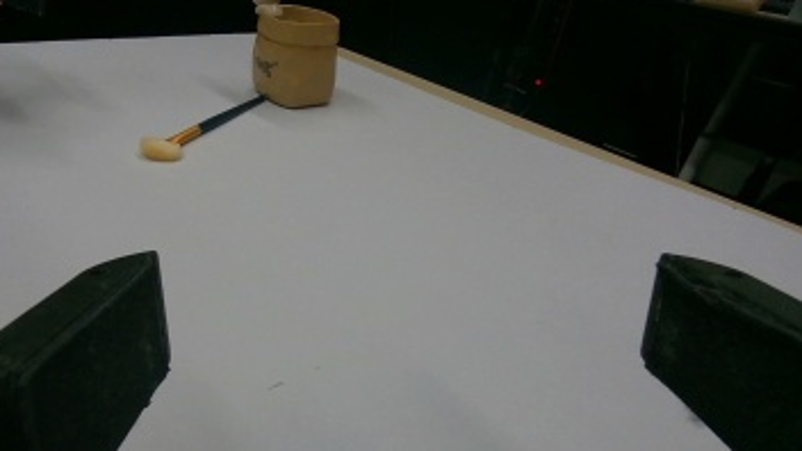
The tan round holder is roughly 7.5 cm across.
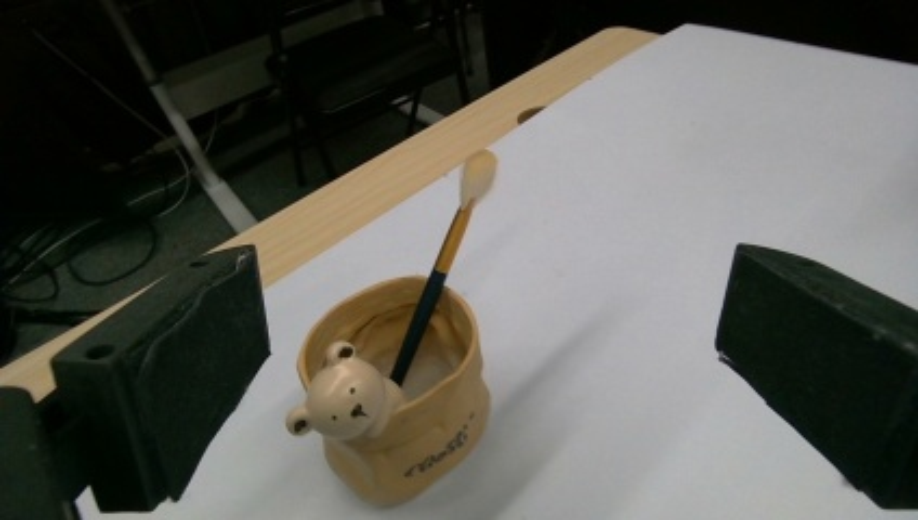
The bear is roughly 3.0 cm across.
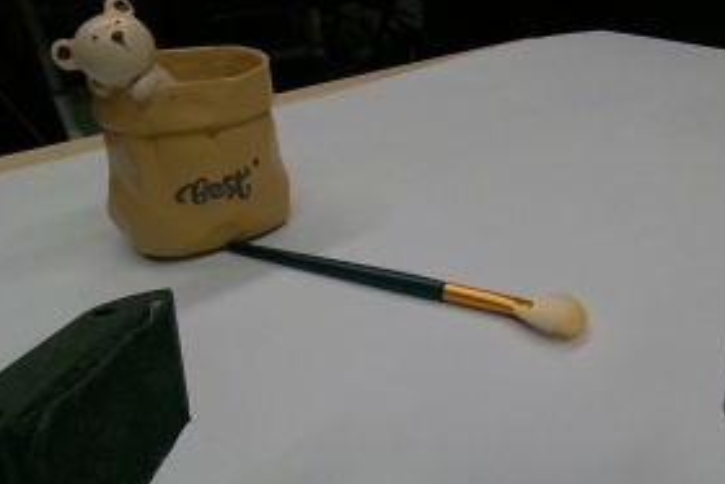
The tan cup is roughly 7.1 cm across.
